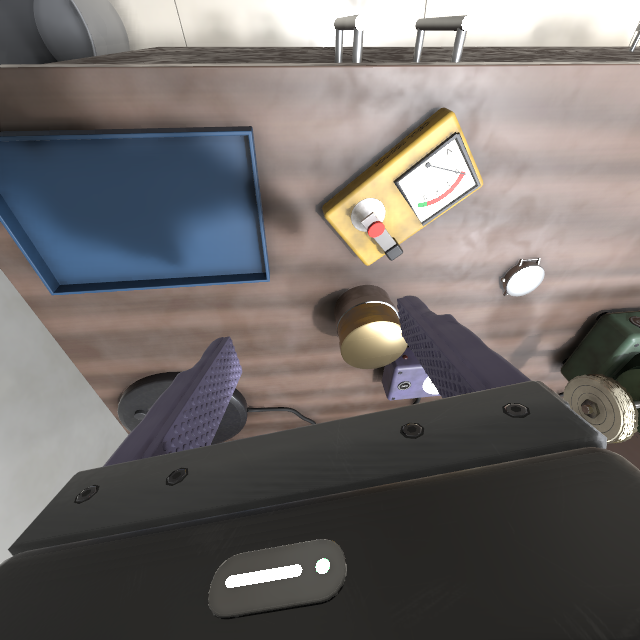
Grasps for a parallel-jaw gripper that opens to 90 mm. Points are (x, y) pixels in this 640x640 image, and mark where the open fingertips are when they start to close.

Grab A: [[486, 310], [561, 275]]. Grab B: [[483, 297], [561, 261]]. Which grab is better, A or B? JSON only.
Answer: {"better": "B", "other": "slips"}

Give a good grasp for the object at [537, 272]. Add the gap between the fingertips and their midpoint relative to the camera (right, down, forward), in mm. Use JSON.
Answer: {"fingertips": [[491, 298], [551, 252]], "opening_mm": 74, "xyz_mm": [225, -49, 364]}

